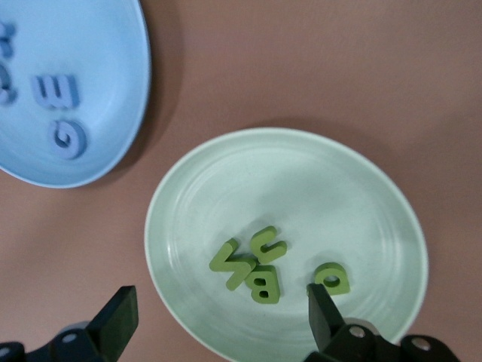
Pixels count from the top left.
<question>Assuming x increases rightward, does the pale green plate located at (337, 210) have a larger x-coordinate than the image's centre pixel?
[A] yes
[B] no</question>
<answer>[A]</answer>
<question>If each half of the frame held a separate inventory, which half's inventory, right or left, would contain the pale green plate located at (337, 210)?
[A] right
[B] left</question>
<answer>[A]</answer>
